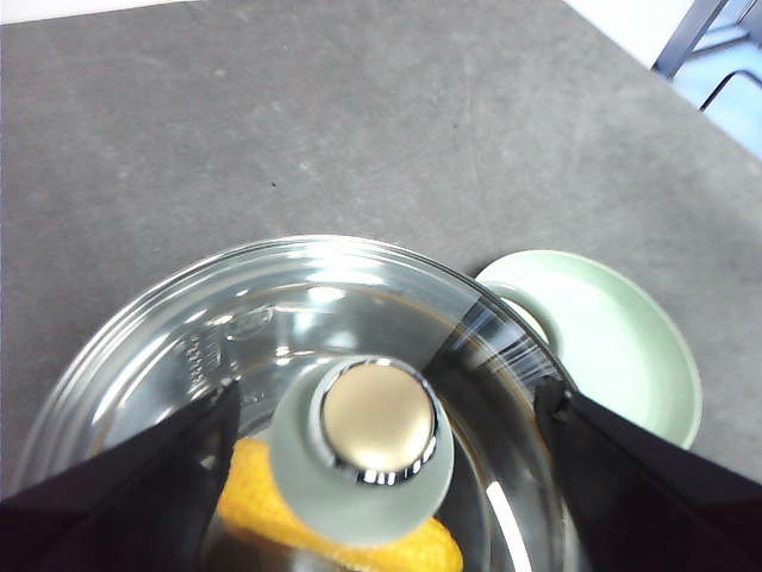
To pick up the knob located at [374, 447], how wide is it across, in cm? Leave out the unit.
3.8
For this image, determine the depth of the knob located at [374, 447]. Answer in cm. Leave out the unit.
17.7
